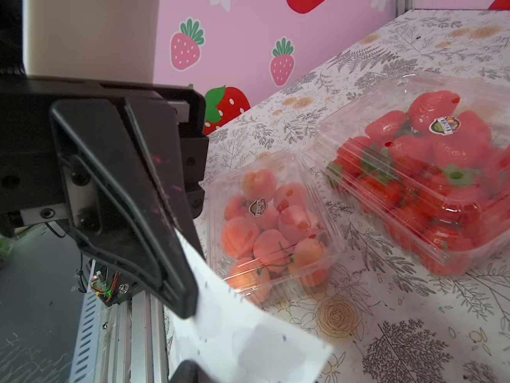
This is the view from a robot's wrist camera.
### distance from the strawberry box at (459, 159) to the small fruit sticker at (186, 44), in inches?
21.9 inches

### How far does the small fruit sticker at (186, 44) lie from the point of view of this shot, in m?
0.565 meters

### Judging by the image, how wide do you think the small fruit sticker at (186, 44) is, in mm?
61 millimeters

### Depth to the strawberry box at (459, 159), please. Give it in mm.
227 millimeters

